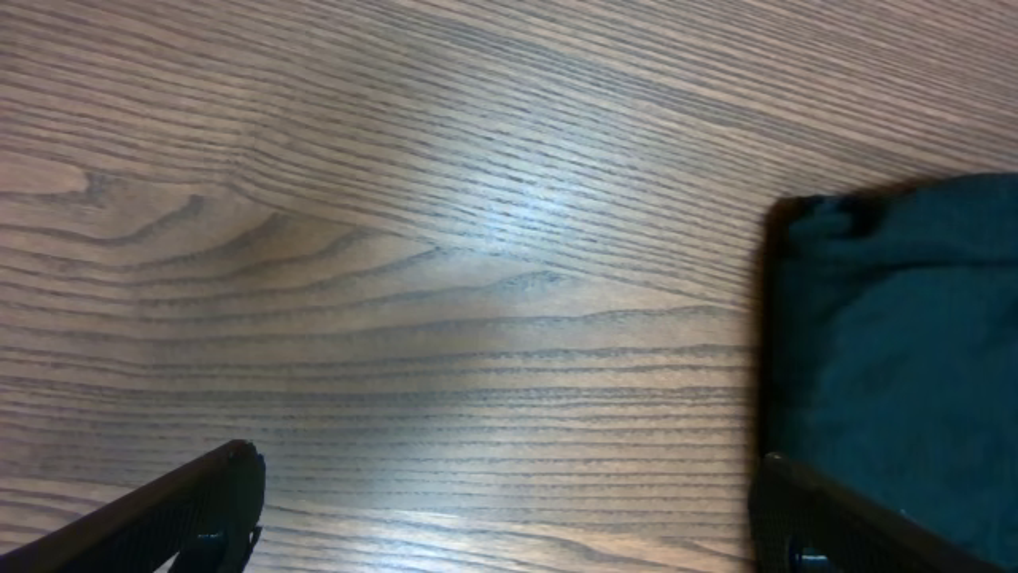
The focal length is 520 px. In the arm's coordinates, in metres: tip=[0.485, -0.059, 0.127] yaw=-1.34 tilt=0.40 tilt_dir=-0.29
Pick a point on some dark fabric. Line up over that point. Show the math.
Dark fabric: pixel (888, 397)
Going straight down, the gripper lands at: (446, 331)
Gap right in the picture ≈ 0.215 m
Gap up in the picture ≈ -0.036 m
Picture right, in the arm's axes = (cos(yaw), sin(yaw)) = (cos(-1.34), sin(-1.34)) = (0.229, -0.973)
Picture up, in the arm's axes = (-sin(yaw), cos(yaw)) = (0.973, 0.229)
Move = gap right × picture right + gap up × picture up = 0.215 × (0.229, -0.973) + (-0.036) × (0.973, 0.229) = (0.014, -0.217) m
New position = tip + move = (0.485, -0.059) + (0.014, -0.217) = (0.499, -0.276) m
Distance to move = √(0.014² + (-0.217)²) = 0.217 m
Lined up before moving (within 0.02 m)? 0.217 ≥ 0.02, so no
